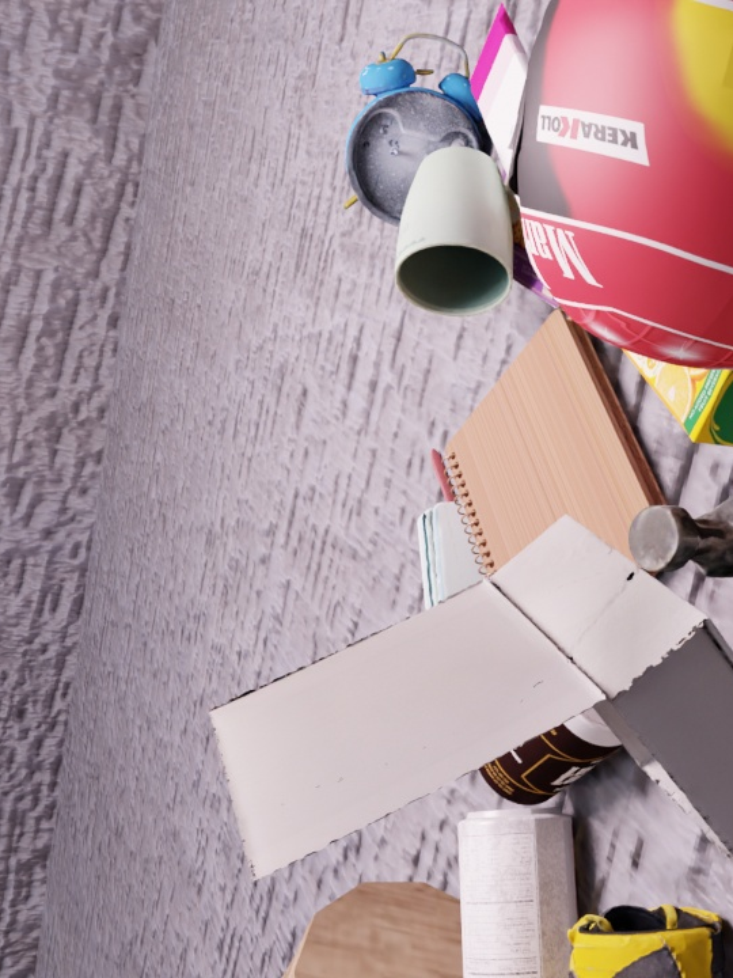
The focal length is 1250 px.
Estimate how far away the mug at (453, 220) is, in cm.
92.1
